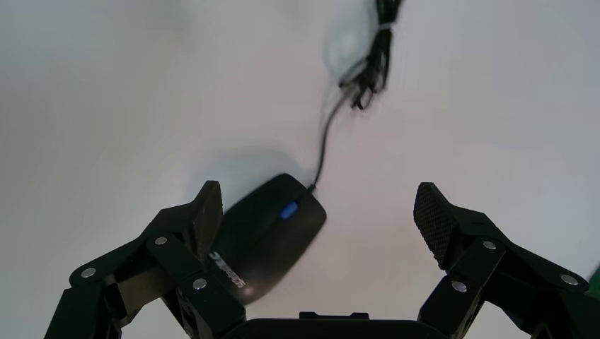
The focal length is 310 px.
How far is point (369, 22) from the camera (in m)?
0.289
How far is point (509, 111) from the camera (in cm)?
28.3
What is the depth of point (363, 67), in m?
0.275
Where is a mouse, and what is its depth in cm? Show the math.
Position in the image: (274, 222)
Edge pixels: (234, 204), (294, 264)
Size in the image = √((294 - 234)² + (264 - 204)²) = 85 px
Actual size ≈ 5.8 cm
Depth = focal length × actual size / size in the image = 310 × 5.8 / 85 = 21.2 cm
